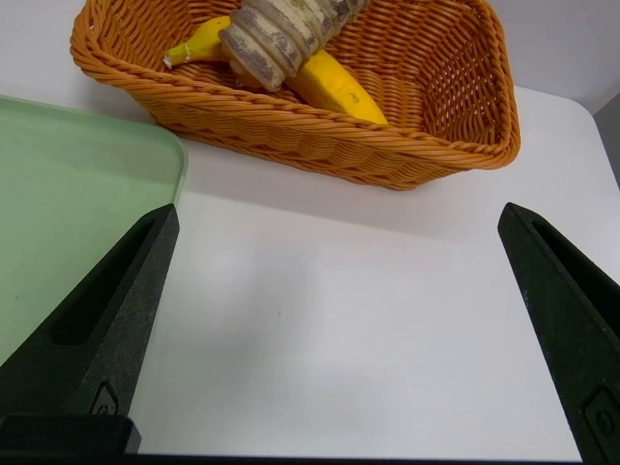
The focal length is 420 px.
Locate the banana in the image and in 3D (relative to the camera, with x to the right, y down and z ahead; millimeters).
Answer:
(329, 83), at (15, -116, 328)

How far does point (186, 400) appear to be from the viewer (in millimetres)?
242

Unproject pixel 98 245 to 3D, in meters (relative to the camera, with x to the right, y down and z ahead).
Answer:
(-0.140, 0.008, 0.273)

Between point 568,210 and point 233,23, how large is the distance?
33.0 cm

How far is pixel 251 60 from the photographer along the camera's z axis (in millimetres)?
298

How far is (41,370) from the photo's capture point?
6.4 cm

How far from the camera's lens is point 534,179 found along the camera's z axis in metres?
0.396

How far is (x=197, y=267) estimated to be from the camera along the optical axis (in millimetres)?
283

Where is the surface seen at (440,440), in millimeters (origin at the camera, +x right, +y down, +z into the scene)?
(81, 131, 262)

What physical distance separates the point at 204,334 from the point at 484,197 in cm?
26.3

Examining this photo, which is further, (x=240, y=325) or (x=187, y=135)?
(x=187, y=135)

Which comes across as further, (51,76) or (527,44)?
(527,44)

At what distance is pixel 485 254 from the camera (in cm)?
34.1

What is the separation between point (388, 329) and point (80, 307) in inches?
9.45

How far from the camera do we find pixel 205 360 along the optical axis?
0.837 feet

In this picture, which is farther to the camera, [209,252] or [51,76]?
[51,76]

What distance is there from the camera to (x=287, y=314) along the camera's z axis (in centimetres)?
28.0

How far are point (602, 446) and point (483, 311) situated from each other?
0.830ft
